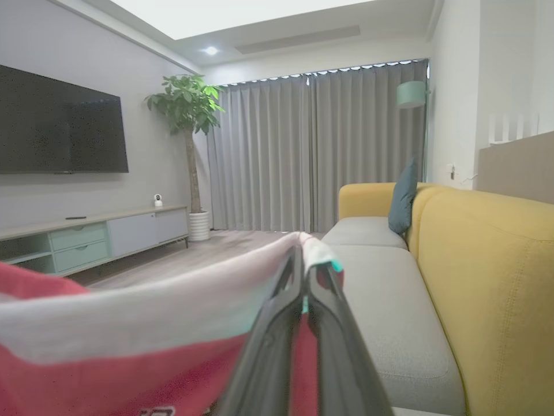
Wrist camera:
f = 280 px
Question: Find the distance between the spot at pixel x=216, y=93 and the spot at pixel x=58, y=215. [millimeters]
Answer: 2179 millimeters

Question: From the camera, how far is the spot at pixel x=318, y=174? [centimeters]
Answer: 389.7 centimeters

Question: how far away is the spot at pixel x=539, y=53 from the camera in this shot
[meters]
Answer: 1.365 meters

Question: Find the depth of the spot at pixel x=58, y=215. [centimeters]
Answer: 238.7 centimeters

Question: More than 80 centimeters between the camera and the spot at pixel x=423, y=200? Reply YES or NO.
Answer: YES

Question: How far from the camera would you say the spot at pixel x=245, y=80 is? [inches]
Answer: 161.8 inches

